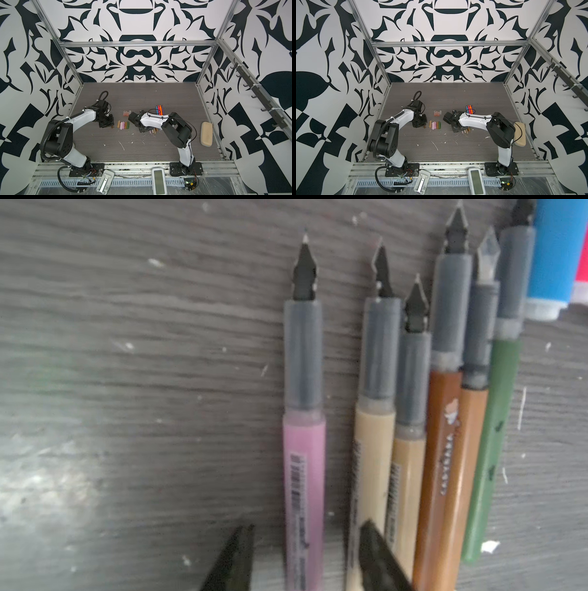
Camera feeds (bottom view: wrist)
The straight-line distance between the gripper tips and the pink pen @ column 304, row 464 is 0.024 meters.
